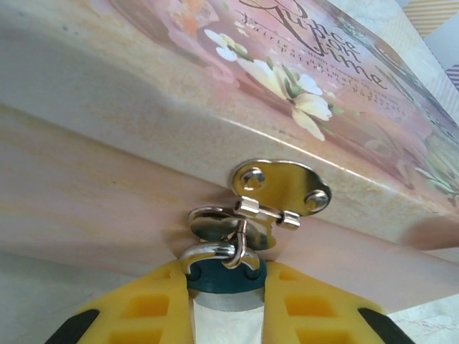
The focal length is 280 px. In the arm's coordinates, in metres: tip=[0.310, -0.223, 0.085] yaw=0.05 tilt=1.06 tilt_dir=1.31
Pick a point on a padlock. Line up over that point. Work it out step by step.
Padlock: at (226, 278)
Spot straight below the gripper: (227, 279)
Gap right in the picture ≈ -0.005 m
Gap up in the picture ≈ -0.001 m
Picture right, in the arm's axes = (cos(yaw), sin(yaw)) = (cos(0.05), sin(0.05)) = (0.999, 0.050)
Picture up, in the arm's axes = (-sin(yaw), cos(yaw)) = (-0.050, 0.999)
Move = gap right · picture right + gap up · picture up = -0.005 · (0.999, 0.050) + (-0.001) · (-0.050, 0.999) = (-0.005, -0.001) m
Goal = tip + move = (0.310, -0.223) + (-0.005, -0.001) = (0.305, -0.224) m
Length of the move = √((-0.005)² + (-0.001)²) = 0.005 m
Lined up before moving (within 0.02 m)? 0.005 < 0.02, so yes
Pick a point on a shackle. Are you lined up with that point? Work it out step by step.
Shackle: at (215, 252)
Spot straight below the gripper: (227, 279)
Gap right in the picture ≈ -0.013 m
Gap up in the picture ≈ 0.004 m
Picture right, in the arm's axes = (cos(yaw), sin(yaw)) = (cos(0.05), sin(0.05)) = (0.999, 0.050)
Picture up, in the arm's axes = (-sin(yaw), cos(yaw)) = (-0.050, 0.999)
Move = gap right · picture right + gap up · picture up = -0.013 · (0.999, 0.050) + 0.004 · (-0.050, 0.999) = (-0.013, 0.003) m
Goal = tip + move = (0.310, -0.223) + (-0.013, 0.003) = (0.297, -0.220) m
Length of the move = √((-0.013)² + 0.003²) = 0.013 m
Lined up (within 0.02 m)? 0.013 < 0.02, so yes
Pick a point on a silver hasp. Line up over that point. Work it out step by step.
Silver hasp: at (281, 188)
Spot straight below the gripper: (227, 279)
Gap right in the picture ≈ -0.008 m (measured parallel to the ground, though from here the point appears right of the landing spot)
Gap up in the picture ≈ 0.013 m
Picture right, in the arm's axes = (cos(yaw), sin(yaw)) = (cos(0.05), sin(0.05)) = (0.999, 0.050)
Picture up, in the arm's axes = (-sin(yaw), cos(yaw)) = (-0.050, 0.999)
Move = gap right · picture right + gap up · picture up = -0.008 · (0.999, 0.050) + 0.013 · (-0.050, 0.999) = (-0.009, 0.013) m
Goal = tip + move = (0.310, -0.223) + (-0.009, 0.013) = (0.301, -0.210) m
Length of the move = √((-0.009)² + 0.013²) = 0.016 m
Lined up before moving (within 0.02 m)? 0.016 < 0.02, so yes
